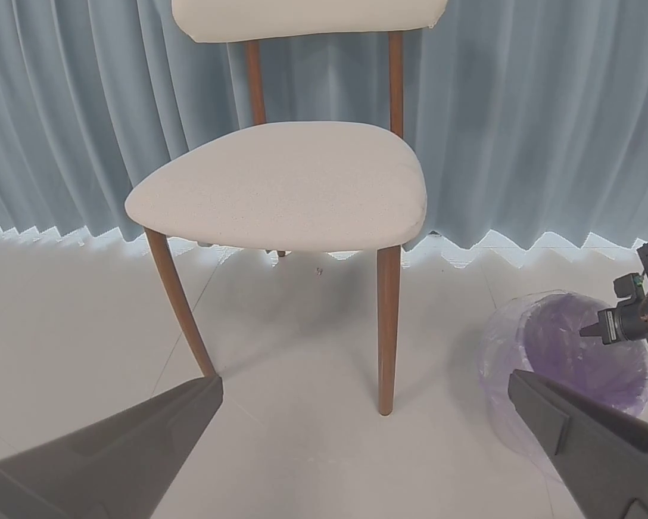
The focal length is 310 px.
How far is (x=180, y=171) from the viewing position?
452mm

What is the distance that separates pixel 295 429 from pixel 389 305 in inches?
16.13

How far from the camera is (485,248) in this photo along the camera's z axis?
948mm

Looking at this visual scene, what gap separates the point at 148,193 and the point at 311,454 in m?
0.554

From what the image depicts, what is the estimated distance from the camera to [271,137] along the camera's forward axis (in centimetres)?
53.8

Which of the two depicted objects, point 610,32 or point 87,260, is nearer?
point 610,32

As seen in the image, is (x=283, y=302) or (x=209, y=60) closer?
(x=209, y=60)

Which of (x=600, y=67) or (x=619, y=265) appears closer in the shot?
(x=600, y=67)

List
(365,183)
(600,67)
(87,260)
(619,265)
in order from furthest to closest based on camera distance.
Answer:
(87,260), (619,265), (600,67), (365,183)

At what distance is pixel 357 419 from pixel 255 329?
368 millimetres

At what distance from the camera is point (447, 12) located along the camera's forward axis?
0.511 metres

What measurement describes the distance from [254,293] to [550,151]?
0.967m

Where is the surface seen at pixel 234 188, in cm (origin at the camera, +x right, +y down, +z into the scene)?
(-12.0, -9.3, 40.2)

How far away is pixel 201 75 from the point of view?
678mm

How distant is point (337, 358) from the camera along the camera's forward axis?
2.431 feet

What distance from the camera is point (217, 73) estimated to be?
27.08 inches

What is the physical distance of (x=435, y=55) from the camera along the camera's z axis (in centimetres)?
57.5

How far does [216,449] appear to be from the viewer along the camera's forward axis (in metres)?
0.603

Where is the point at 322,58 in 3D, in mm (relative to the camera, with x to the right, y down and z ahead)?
(-13, -473, 643)

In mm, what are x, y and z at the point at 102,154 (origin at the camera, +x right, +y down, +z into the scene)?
(-762, -334, 902)

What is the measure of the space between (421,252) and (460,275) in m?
0.153

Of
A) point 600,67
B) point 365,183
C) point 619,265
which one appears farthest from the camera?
point 619,265

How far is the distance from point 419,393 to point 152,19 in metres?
1.069
